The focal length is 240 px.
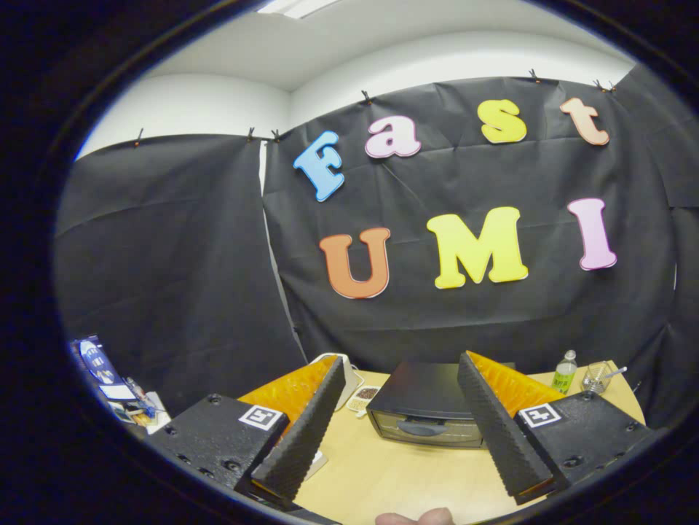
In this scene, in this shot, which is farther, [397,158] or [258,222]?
[258,222]

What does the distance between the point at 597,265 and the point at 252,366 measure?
1.501m

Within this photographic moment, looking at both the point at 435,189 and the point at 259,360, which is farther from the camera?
the point at 259,360

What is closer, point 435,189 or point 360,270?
point 435,189

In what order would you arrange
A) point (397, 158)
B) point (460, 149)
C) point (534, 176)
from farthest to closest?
point (397, 158), point (460, 149), point (534, 176)

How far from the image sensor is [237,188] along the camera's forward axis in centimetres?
99.0

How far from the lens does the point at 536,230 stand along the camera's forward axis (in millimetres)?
612

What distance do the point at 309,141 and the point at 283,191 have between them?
1.047ft

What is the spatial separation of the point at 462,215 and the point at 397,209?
246 millimetres

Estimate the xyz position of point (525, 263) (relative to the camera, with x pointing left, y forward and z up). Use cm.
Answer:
(-59.7, 64.0, -0.1)

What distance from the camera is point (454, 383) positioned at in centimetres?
44.4

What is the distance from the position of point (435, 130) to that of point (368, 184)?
381 mm

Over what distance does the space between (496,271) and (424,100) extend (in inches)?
34.46

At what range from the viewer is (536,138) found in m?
0.543

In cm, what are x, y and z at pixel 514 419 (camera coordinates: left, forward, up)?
(-6.0, 5.4, -7.3)

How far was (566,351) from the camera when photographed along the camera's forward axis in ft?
1.756

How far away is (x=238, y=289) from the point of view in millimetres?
956

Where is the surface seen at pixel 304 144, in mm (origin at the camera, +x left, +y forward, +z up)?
(266, 1047, 681)

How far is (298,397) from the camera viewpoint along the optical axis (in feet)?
0.314

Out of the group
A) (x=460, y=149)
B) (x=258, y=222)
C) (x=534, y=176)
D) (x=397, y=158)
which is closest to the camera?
(x=534, y=176)

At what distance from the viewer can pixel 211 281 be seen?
0.871m

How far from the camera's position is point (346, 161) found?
0.947 m

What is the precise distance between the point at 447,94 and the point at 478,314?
1.062m
